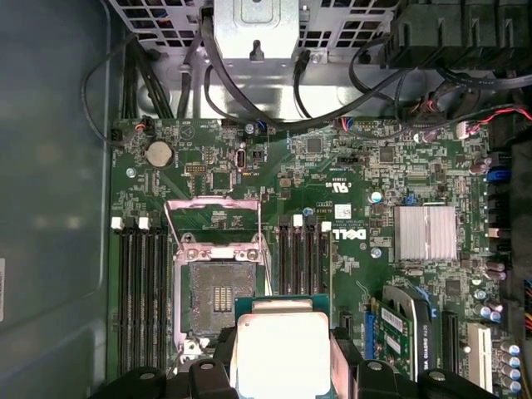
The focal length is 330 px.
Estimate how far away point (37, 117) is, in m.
0.181
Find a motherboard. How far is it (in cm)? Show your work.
Position in the image: (332, 166)
Edge pixels: (110, 244), (499, 259)
Size in the image = sqrt((499 - 110)**2 + (259 - 244)**2) = 389 px
Actual size ~ 31.0 cm
Depth = focal length * actual size / size in the image = 330 * 31.0 / 389 = 26.3 cm
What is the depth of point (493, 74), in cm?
26.5
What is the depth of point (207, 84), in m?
0.231
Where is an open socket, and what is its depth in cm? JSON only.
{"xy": [221, 292], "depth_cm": 25.7}
